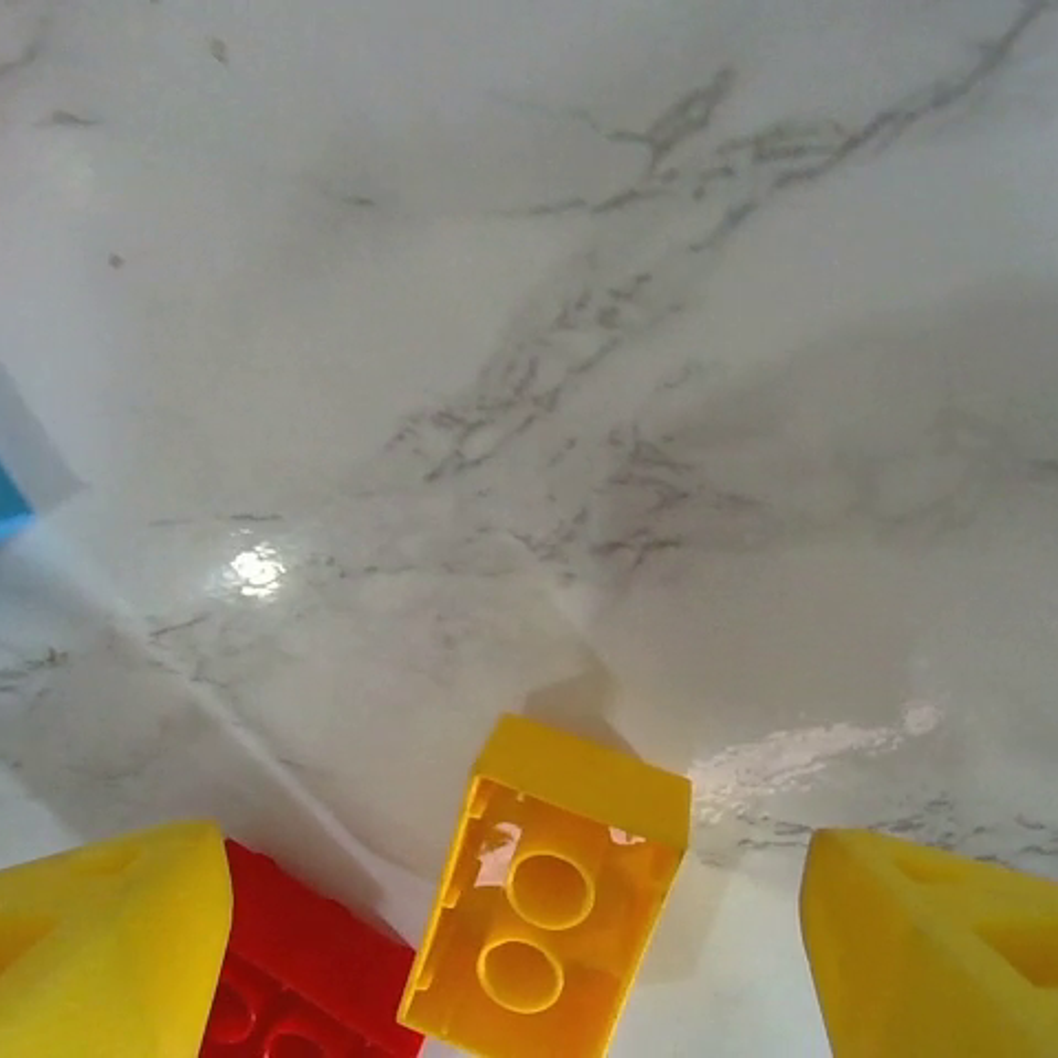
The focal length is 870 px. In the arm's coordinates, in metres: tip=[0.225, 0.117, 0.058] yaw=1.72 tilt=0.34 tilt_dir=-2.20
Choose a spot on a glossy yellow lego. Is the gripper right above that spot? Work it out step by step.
Glossy yellow lego: pixel (552, 904)
Spot straight below the gripper: (592, 701)
Gap right in the picture: about -0.002 m
Gap up in the picture: about -0.024 m
Picture right, in the arm's axes = (cos(yaw), sin(yaw)) = (cos(1.72), sin(1.72)) = (-0.149, 0.989)
Picture up, in the arm's axes = (-sin(yaw), cos(yaw)) = (-0.989, -0.149)
Move = gap right * picture right + gap up * picture up = -0.002 * (-0.149, 0.989) + (-0.024) * (-0.989, -0.149) = (0.024, 0.002) m
Target = tip + move = (0.225, 0.117) + (0.024, 0.002) = (0.249, 0.119) m
Length of the move = sqrt(0.024^2 + 0.002^2) = 0.024 m
Lined up (within 0.02 m)? 0.024 >= 0.02, so no
